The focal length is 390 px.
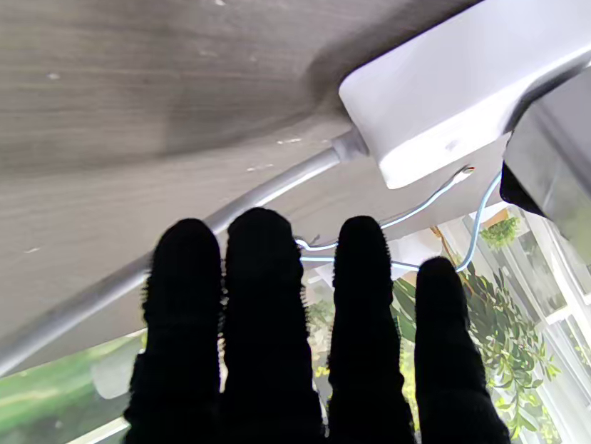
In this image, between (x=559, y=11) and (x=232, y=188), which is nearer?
(x=559, y=11)

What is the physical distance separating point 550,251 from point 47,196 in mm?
1164

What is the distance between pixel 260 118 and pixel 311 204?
0.407 feet

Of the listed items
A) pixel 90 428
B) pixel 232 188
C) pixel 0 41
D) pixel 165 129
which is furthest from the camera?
pixel 90 428

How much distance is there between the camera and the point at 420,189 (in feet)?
1.166

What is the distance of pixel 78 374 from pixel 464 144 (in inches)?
18.04

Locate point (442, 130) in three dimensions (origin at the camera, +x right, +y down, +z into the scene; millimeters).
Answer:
(45, -28, 116)

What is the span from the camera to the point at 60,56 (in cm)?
8.4

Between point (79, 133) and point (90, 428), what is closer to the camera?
point (79, 133)

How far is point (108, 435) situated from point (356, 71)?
46.8 cm

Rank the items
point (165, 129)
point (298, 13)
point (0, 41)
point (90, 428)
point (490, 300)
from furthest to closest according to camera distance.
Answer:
point (490, 300) > point (90, 428) > point (165, 129) > point (298, 13) > point (0, 41)

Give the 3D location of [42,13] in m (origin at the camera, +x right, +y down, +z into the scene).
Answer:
(-0.045, -0.037, 0.075)

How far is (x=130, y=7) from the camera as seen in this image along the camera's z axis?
0.080 meters

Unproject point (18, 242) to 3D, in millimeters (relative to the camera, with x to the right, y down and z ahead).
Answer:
(-98, 7, 149)

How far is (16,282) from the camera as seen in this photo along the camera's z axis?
0.181m

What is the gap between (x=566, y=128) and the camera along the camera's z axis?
0.111m

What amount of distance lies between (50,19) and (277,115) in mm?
72

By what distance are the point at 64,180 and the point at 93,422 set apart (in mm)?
404

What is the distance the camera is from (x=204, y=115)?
12.1 cm

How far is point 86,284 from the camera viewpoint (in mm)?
219

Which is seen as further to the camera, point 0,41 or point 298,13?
point 298,13

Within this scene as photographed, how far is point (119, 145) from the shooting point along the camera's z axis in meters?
0.119

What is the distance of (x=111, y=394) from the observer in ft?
1.452
